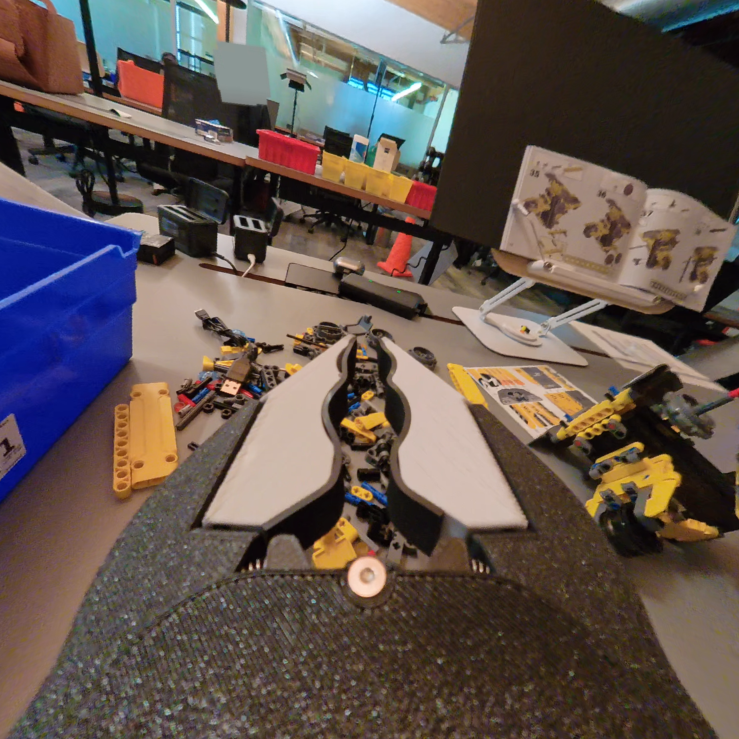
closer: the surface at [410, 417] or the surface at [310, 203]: surface at [410, 417]
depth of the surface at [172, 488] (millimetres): 71
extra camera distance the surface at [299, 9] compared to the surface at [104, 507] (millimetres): 4460
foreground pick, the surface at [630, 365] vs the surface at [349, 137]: surface at [630, 365]
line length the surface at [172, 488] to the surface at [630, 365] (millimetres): 808
